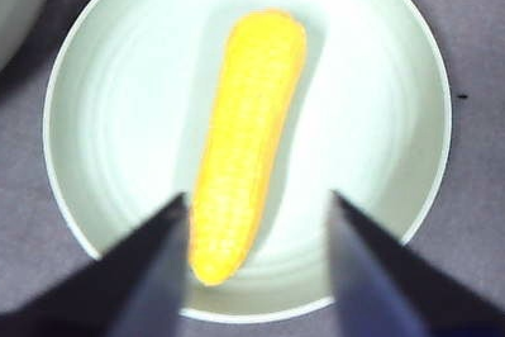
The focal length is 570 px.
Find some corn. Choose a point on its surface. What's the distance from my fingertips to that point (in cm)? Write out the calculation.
Where the fingertips would meet: at (258, 206), depth ≈ 13.4 cm
Corn: at (249, 142), depth ≈ 26.0 cm
Ahead = object depth − fingertip depth = 26.0 − 13.4 = 12.6 cm
Right of the fingertips ≈ -0.4 cm
Down from the fingertips ≈ -0.5 cm
Distance = √(ahead² + right² + down²) = √(12.6² + (-0.4)² + (-0.5)²) = 12.6 cm
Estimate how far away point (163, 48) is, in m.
0.31
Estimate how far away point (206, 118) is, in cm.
30.3
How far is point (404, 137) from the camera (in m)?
0.29
